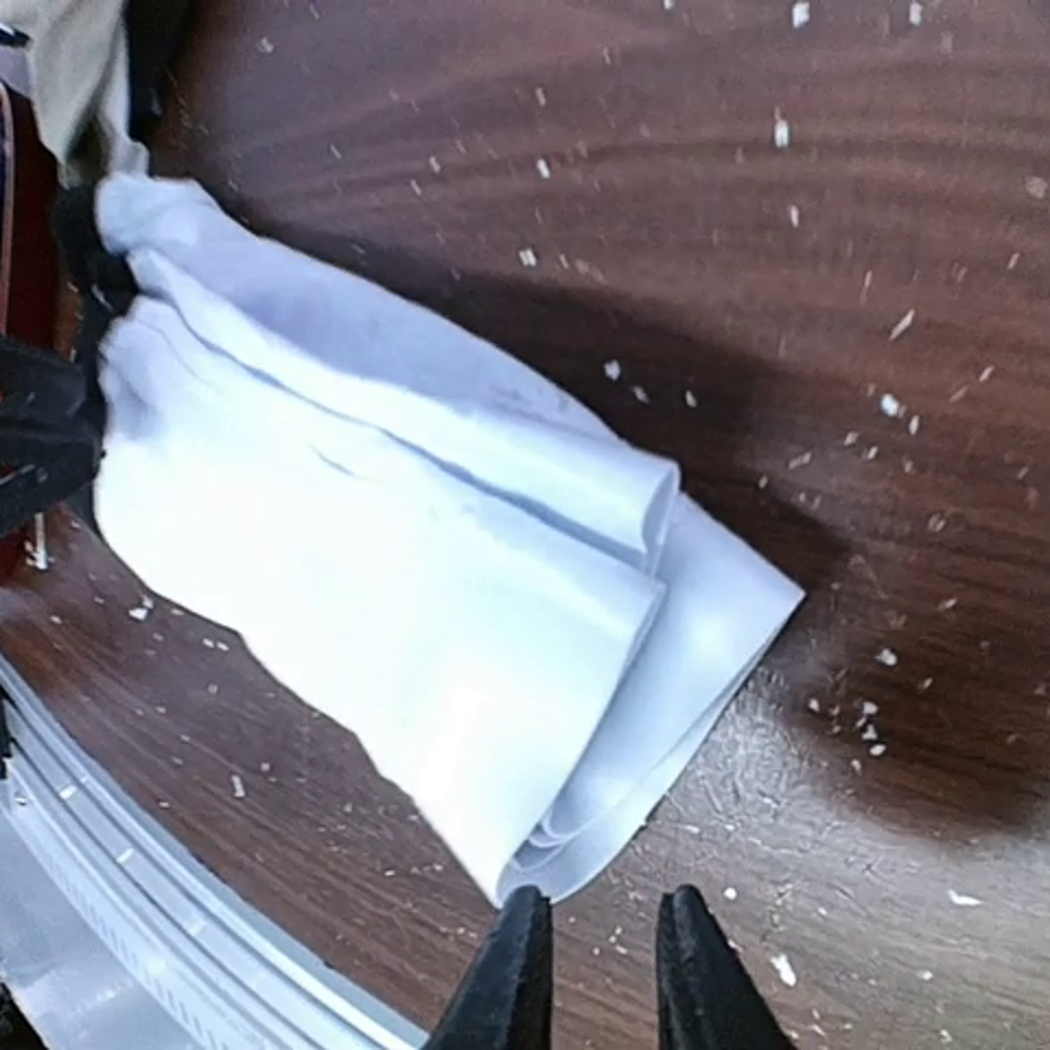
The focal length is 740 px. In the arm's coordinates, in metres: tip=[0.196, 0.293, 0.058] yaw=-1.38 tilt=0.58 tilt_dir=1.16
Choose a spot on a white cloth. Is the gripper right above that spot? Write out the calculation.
White cloth: pixel (477, 578)
Spot straight below the gripper: (726, 781)
Offset right in the picture: about -0.029 m
Offset up in the picture: about 0.044 m
Picture right, in the arm's axes = (cos(yaw), sin(yaw)) = (cos(-1.38), sin(-1.38)) = (0.190, -0.982)
Picture up, in the arm's axes = (-sin(yaw), cos(yaw)) = (0.982, 0.190)
Move = offset right * picture right + offset up * picture up = -0.029 * (0.190, -0.982) + 0.044 * (0.982, 0.190) = (0.038, 0.037) m
New position = tip + move = (0.196, 0.293) + (0.038, 0.037) = (0.234, 0.330) m
Distance to move = sqrt(0.038^2 + 0.037^2) = 0.053 m
Lined up (within 0.02 m)? 0.053 >= 0.02, so no
